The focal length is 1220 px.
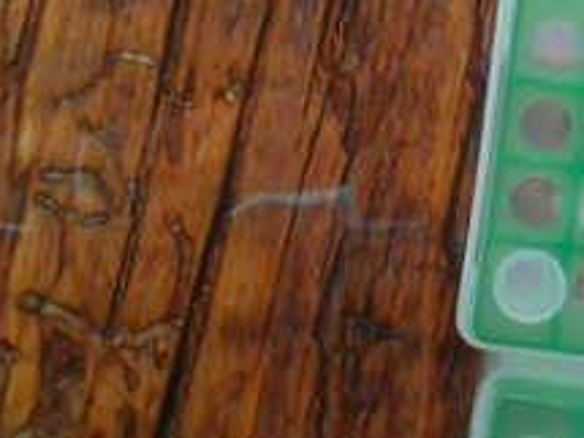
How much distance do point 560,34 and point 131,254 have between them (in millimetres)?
195

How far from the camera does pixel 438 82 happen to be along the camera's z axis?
1.323 feet

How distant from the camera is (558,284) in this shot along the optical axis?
0.827 feet

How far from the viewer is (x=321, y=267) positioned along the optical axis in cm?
41.0

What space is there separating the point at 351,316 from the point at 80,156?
103mm

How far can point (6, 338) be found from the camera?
42.3 centimetres

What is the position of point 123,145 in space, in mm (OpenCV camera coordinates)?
(-54, -24, 416)

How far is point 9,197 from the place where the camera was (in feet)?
1.382

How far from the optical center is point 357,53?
0.406 meters

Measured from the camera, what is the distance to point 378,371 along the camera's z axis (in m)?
0.408

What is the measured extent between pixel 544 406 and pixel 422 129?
0.156 metres

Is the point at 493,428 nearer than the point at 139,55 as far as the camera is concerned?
Yes

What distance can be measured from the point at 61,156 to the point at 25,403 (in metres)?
0.081

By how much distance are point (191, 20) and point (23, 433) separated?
0.475ft

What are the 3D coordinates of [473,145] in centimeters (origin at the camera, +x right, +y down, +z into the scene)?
(6.0, -2.4, 40.3)

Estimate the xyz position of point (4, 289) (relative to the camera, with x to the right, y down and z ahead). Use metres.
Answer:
(-0.092, 0.023, 0.422)

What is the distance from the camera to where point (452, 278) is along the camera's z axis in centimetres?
40.4

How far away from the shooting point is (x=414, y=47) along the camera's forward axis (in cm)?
40.4

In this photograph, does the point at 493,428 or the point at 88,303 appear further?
the point at 88,303

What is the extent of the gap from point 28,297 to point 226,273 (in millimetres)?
64
